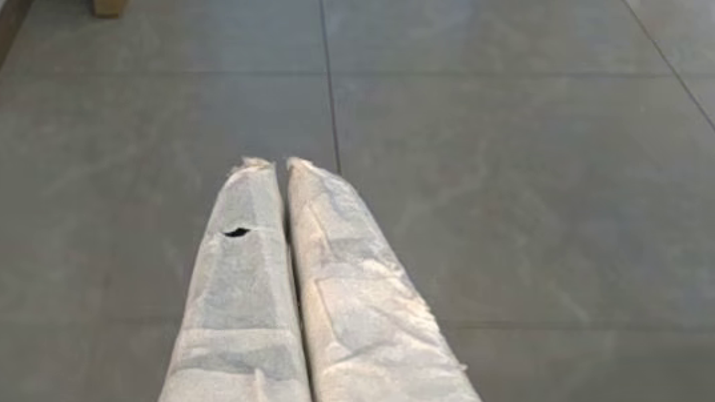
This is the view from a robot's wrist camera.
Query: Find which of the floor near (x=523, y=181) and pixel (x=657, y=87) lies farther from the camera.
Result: pixel (x=657, y=87)
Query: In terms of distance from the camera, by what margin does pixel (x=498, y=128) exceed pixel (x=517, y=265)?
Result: 0.27 m
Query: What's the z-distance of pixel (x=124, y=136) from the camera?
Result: 1.37 m
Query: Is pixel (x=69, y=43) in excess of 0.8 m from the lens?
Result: yes
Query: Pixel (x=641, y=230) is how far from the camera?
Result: 1.28 m
